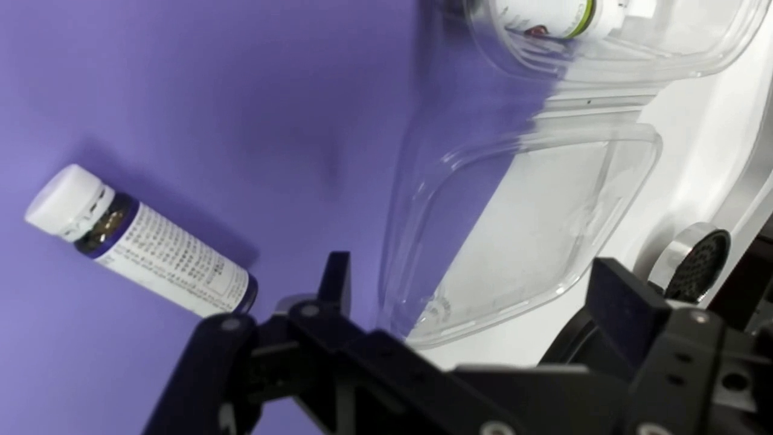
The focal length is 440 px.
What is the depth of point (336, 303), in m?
0.12
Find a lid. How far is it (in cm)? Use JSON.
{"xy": [531, 217], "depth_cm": 28.9}
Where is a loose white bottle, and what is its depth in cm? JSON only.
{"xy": [175, 257], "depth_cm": 15.5}
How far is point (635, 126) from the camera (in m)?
0.31
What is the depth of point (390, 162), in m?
0.21
